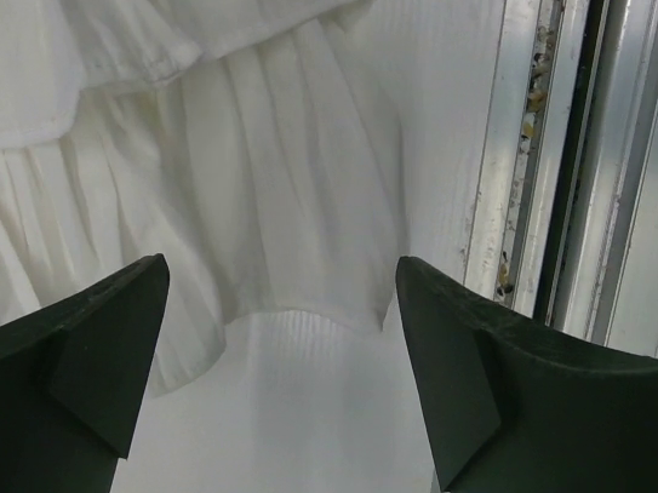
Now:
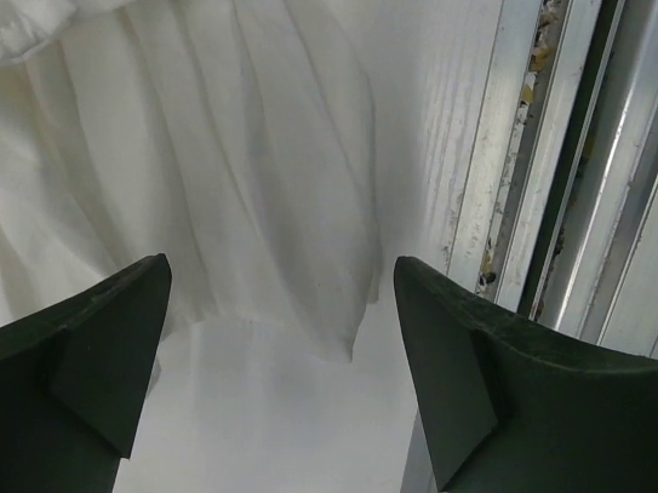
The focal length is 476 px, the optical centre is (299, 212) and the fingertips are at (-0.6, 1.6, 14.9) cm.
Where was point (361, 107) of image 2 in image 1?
[390, 128]
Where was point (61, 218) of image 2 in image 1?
[171, 203]
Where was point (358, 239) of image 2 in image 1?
[388, 236]
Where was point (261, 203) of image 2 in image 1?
[312, 202]
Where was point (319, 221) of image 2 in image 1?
[358, 220]
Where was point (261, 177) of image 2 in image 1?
[313, 181]
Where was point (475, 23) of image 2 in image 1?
[478, 73]
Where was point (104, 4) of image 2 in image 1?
[216, 53]
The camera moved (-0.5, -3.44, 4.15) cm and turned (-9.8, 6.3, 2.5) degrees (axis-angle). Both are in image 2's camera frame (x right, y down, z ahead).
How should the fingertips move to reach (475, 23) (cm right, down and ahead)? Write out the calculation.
Match in image 1: (478, 73)
Lens distortion: small
With the camera's turn undone = (478, 73) rotated by (9.8, -6.3, -2.5) degrees = (422, -21)
Shift in x = 422 - 475 = -53 px
Pixels from centre = 422 - 299 = 123 px
Depth = (focal length * move right - pixels from centre * move ahead) / shift = (476 * (-0.5) - 123 * 4.15) / (-53) = (-238 - 510.45) / (-53) = -748.45 / (-53) = 14.1 cm
Right of the camera = (x - centre x) * depth / focal length = (475 - 299) * 14.1 / 476 = 5.2 cm
Down from the camera = (y - centre y) * depth / focal length = (23 - 212) * 14.1 / 476 = -5.6 cm
From the fingertips = (right, down, depth) - fingertips = (5.2, -5.6, 14.1) - (-0.6, 1.6, 14.9) = (5.8, -7.2, -0.8) cm
Would the fingertips close on that exact spot? no
